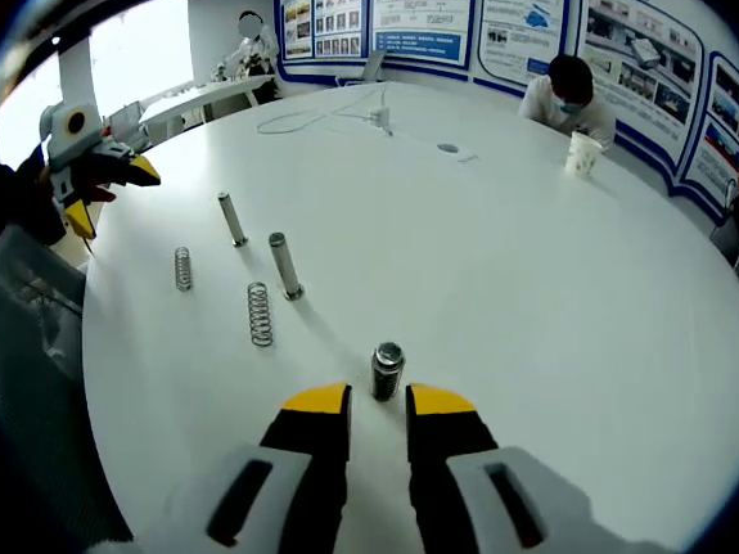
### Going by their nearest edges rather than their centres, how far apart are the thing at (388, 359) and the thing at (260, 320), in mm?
80

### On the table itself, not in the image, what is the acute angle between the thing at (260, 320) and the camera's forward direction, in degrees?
18

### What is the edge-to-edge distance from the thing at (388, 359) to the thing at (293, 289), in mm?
92

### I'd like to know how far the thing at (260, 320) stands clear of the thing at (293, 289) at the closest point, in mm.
13

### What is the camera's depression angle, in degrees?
49

